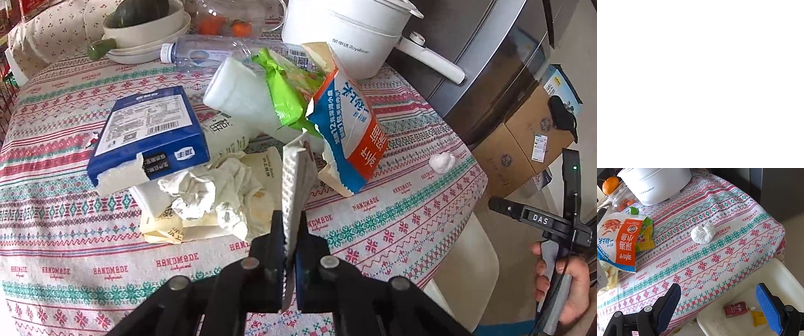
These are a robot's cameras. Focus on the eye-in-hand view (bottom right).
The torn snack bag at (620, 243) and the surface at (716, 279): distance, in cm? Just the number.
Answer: 22.8
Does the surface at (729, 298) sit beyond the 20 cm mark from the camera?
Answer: yes
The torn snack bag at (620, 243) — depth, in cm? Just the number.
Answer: 23.1
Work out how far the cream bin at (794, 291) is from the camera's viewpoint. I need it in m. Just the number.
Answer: 0.193
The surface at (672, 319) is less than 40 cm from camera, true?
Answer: yes
